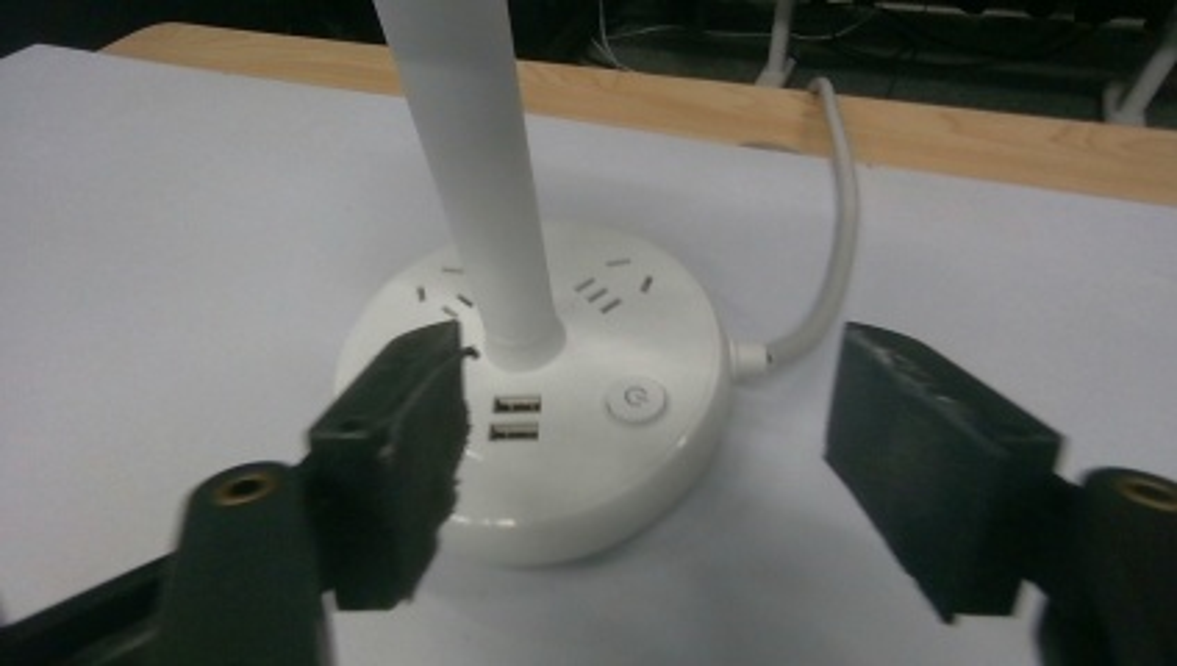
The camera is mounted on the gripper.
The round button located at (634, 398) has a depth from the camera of 16 cm.
